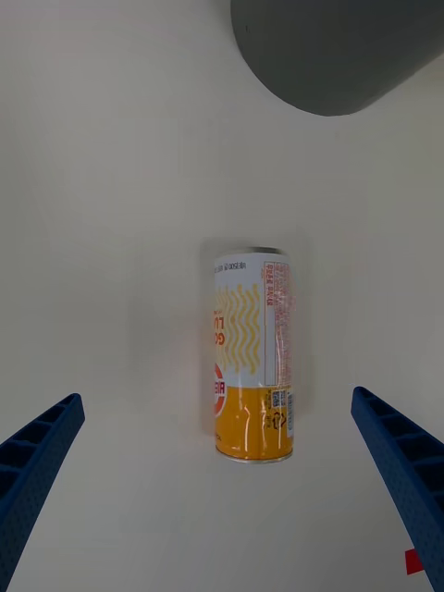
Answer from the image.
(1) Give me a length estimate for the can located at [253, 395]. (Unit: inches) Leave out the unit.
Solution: 5.2
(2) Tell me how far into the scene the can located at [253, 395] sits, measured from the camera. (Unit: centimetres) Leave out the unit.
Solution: 22.2
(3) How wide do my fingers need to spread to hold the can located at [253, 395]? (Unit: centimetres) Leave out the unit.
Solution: 4.8
